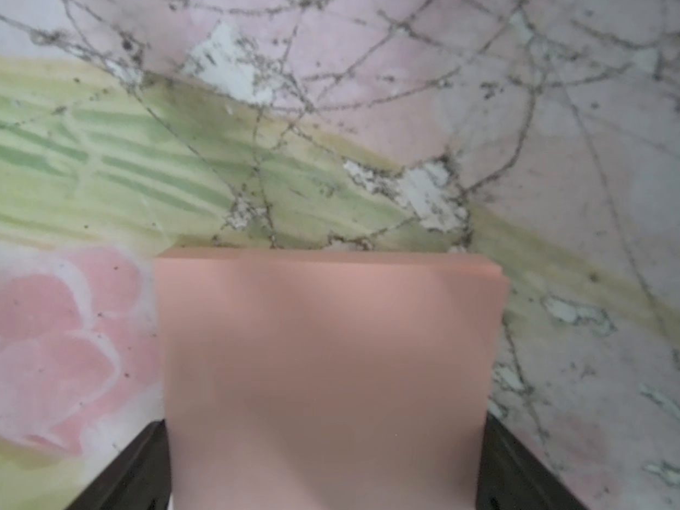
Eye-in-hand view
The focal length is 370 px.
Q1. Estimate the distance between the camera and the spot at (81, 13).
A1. 7.6 centimeters

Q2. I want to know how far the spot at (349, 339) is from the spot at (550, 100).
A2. 6.5 centimeters

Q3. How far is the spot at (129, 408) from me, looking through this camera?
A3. 10.1 centimeters

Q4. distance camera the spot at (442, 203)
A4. 8.7 centimeters

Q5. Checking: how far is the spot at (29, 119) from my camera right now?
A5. 8.1 centimeters

